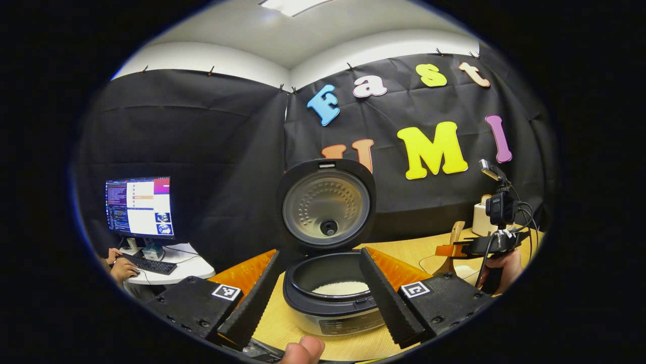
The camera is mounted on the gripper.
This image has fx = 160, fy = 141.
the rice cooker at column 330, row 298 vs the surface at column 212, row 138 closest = The rice cooker at column 330, row 298
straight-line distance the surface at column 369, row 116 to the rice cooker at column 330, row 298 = 37.5 inches
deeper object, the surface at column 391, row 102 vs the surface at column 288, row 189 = The surface at column 391, row 102
